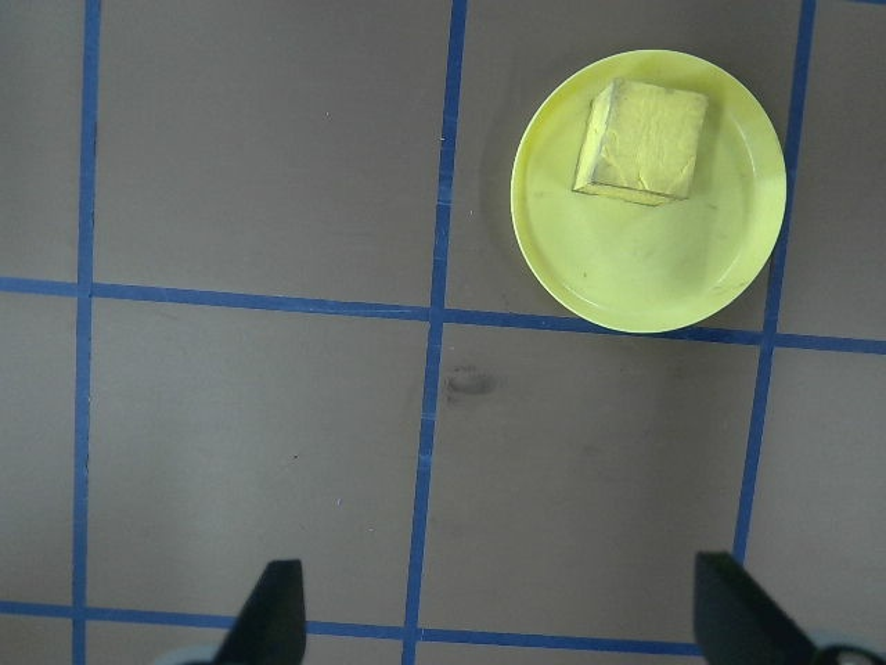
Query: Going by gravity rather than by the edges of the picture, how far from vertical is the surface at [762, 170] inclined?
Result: roughly 54 degrees
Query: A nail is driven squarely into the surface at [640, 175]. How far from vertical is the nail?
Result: roughly 1 degree
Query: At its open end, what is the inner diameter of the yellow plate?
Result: roughly 17.5 centimetres
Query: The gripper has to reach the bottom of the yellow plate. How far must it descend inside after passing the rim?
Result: roughly 1.8 centimetres
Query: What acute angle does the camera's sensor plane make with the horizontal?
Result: roughly 7 degrees
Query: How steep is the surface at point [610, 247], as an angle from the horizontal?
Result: roughly 2 degrees
